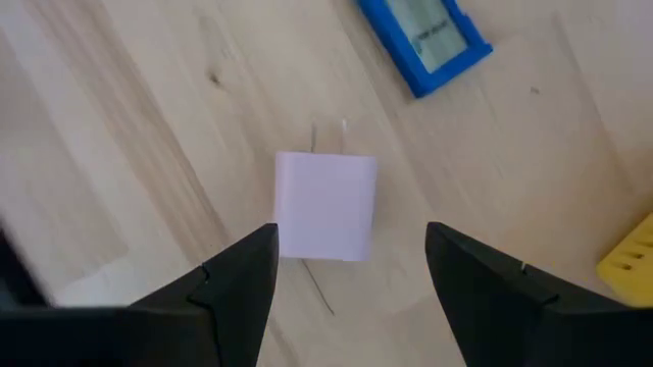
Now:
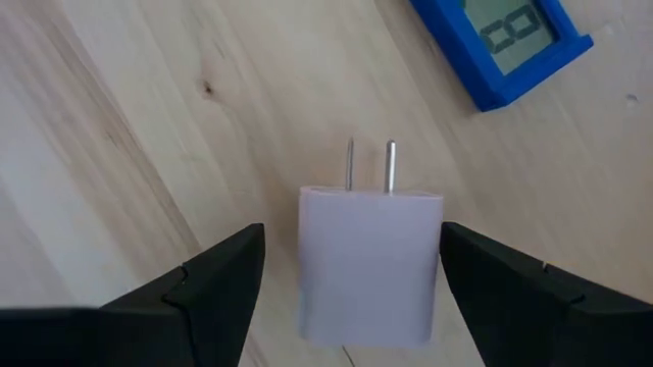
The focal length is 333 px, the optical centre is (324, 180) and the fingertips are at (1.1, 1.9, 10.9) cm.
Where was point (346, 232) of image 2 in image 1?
[306, 181]
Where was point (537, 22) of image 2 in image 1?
[454, 33]
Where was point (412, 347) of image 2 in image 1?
[357, 266]
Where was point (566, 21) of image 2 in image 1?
[475, 33]
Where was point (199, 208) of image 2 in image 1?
[208, 171]
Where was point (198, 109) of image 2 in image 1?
[208, 95]
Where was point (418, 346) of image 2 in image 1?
[361, 264]
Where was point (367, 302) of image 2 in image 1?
[321, 230]
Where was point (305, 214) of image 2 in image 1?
[279, 169]
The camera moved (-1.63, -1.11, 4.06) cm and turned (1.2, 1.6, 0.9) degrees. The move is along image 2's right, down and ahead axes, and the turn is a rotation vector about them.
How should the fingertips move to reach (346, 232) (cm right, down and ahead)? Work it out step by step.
Match in image 1: (306, 181)
Lens distortion: small
Without the rotation = (306, 181) rotated by (-1.2, -1.6, -0.9) degrees = (297, 188)
Disparity in x = 297 − 346 = -49 px
Pixels from centre = 297 − 324 = -27 px
Depth = (focal length × move right − pixels from centre × move ahead) ÷ disparity = (333 × (-1.63) − (-27) × 4.06) ÷ (-49) = (-542.79 − (-109.62)) ÷ (-49) = -433.17 ÷ (-49) = 8.8 cm
Right of the camera = (x − centre x) × depth ÷ focal length = (346 − 324) × 8.8 ÷ 333 = 0.6 cm
Down from the camera = (y − centre y) × depth ÷ focal length = (232 − 180) × 8.8 ÷ 333 = 1.4 cm
Offset = (right, down, depth) − fingertips = (0.6, 1.4, 8.8) − (1.1, 1.9, 10.9) = (-0.5, -0.5, -2.1) cm
Between the fingers? maybe
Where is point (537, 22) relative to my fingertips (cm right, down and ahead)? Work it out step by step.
Match in image 1: (454, 33)
Lens distortion: small
Without the rotation = (454, 33) rotated by (-1.2, -1.6, -0.9) degrees = (440, 41)
Disparity in x = 440 − 537 = -97 px
Pixels from centre = 440 − 324 = 116 px
Depth = (focal length × move right − pixels from centre × move ahead) ÷ disparity = (333 × (-1.63) − 116 × 4.06) ÷ (-97) = (-542.79 − 470.96) ÷ (-97) = -1013.75 ÷ (-97) = 10.5 cm
Right of the camera = (x − centre x) × depth ÷ focal length = (537 − 324) × 10.5 ÷ 333 = 6.7 cm
Down from the camera = (y − centre y) × depth ÷ focal length = (22 − 180) × 10.5 ÷ 333 = -5.0 cm
Offset = (right, down, depth) − fingertips = (6.7, -5.0, 10.5) − (1.1, 1.9, 10.9) = (5.6, -6.9, -0.4) cm
Between the fingers? no
